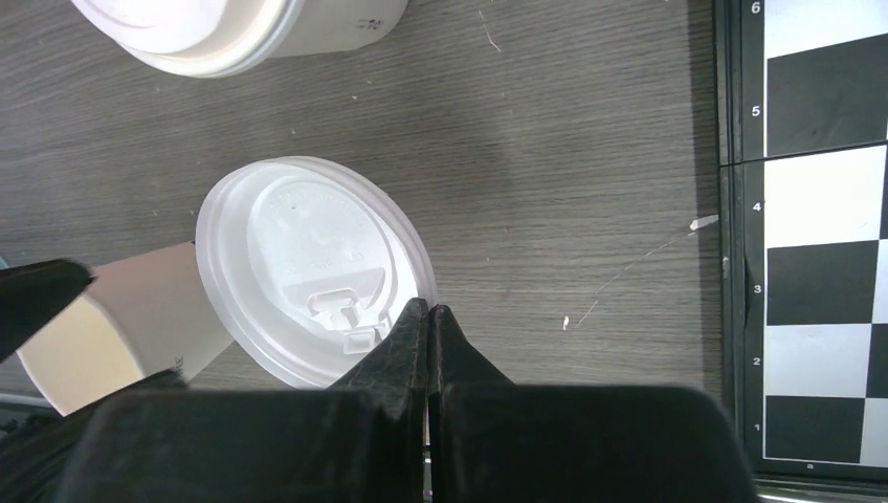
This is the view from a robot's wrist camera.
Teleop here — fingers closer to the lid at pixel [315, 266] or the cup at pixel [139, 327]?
lid

